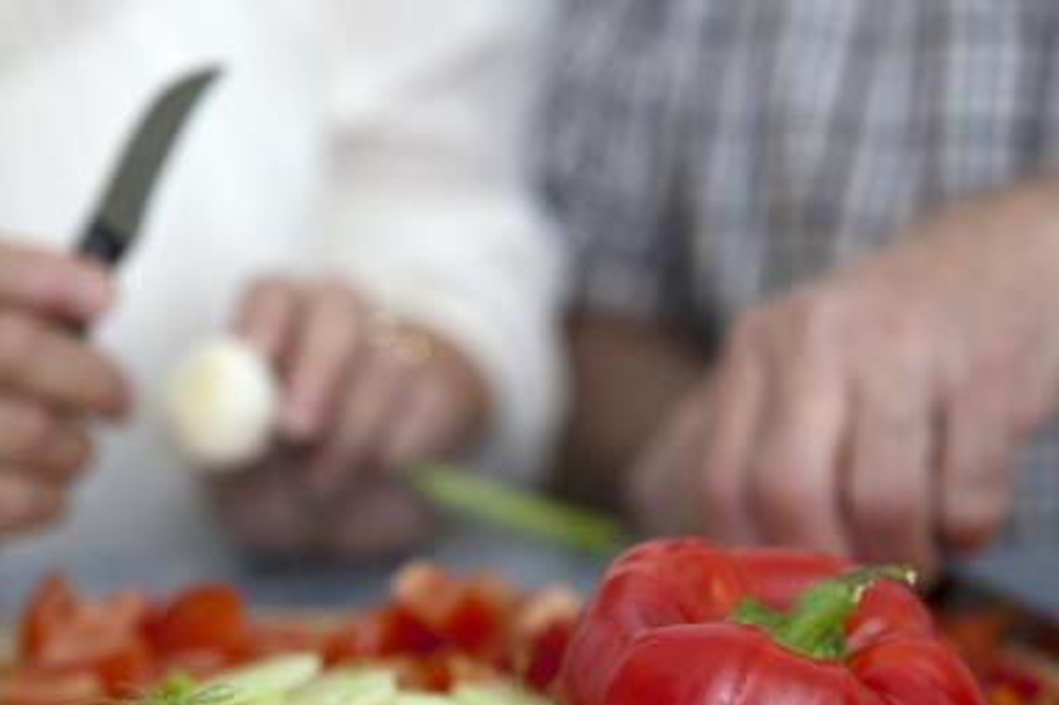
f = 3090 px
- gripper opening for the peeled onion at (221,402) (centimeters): 3.7
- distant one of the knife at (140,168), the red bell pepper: knife
